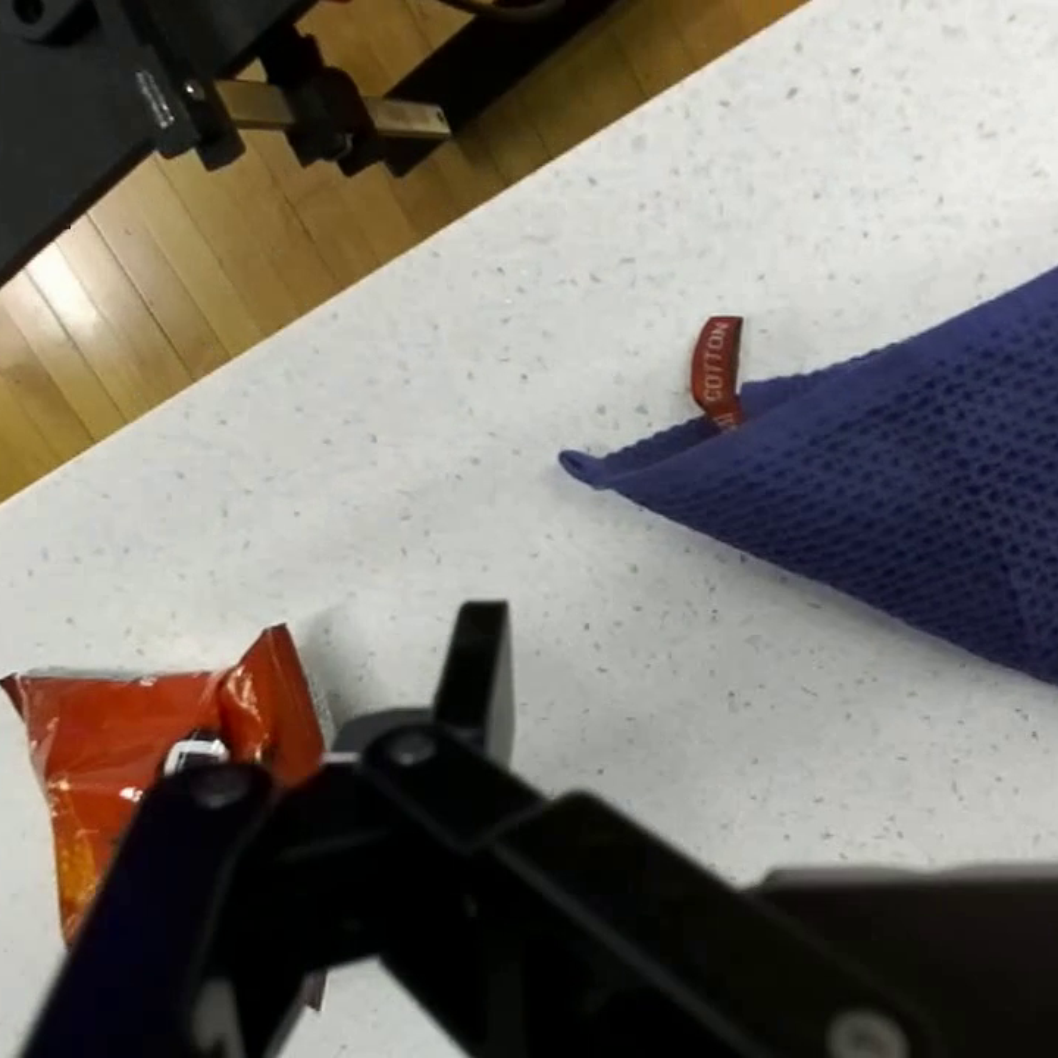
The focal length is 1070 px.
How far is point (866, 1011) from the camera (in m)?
0.071
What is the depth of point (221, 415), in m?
0.349
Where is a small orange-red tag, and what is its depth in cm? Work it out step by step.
Position in the image: (716, 347)
Edge pixels: (717, 316), (717, 423)
Apparent size = 423 - 316 = 107 px
Real size ≈ 3.0 cm
Depth = focal length * real size / apparent size = 1070 * 3.0 / 107 = 30.0 cm
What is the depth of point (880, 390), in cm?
28.0
